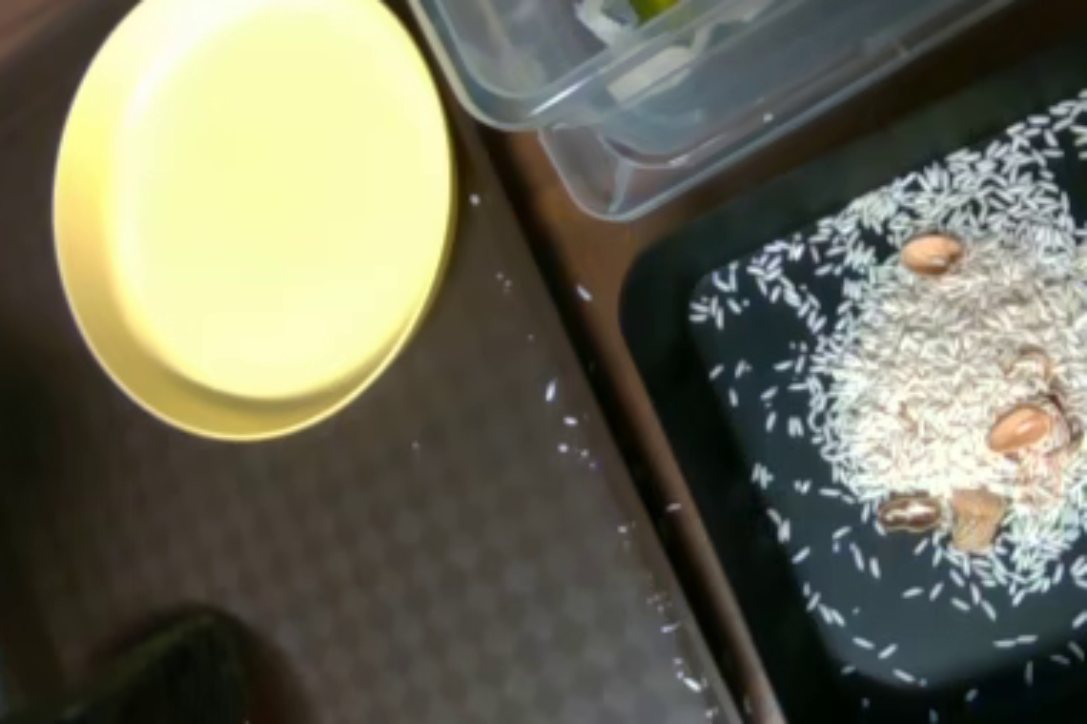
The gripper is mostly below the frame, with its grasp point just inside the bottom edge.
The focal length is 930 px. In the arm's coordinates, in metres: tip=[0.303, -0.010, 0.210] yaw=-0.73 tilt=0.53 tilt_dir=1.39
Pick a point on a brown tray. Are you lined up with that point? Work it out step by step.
Brown tray: pixel (496, 713)
Spot straight below the gripper: (882, 484)
Offset right in the image ≈ -0.140 m
Offset up in the image ≈ -0.092 m
Image right, in the arm's axes = (cos(yaw), sin(yaw)) = (cos(-0.73), sin(-0.73)) = (0.745, -0.667)
Image up, in the arm's axes = (-sin(yaw), cos(yaw)) = (0.667, 0.745)
Move = offset right × image right + offset up × image up = -0.140 × (0.745, -0.667) + (-0.092) × (0.667, 0.745) = (-0.166, 0.025) m
Goal = tip + move = (0.303, -0.010) + (-0.166, 0.025) = (0.137, 0.015) m
Distance to move = √((-0.166)² + 0.025²) = 0.168 m
Lined up (within 0.02 m)? 0.168 ≥ 0.02, so no
